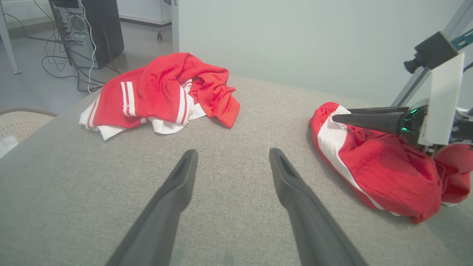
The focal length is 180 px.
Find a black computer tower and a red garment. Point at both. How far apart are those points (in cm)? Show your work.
Black computer tower: at (104, 25), depth ≈ 117.0 cm
Red garment: at (145, 93), depth ≈ 26.3 cm
Gap across the image ≈ 96.3 cm
Depth gap = 117.0 - 26.3 = 90.7 cm
Total distance = √(gap across the image² + depth gap²) = √(96.3² + 90.7²) = 132.3 cm
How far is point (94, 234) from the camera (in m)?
0.16
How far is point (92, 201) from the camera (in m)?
0.18
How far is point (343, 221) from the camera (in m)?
0.20
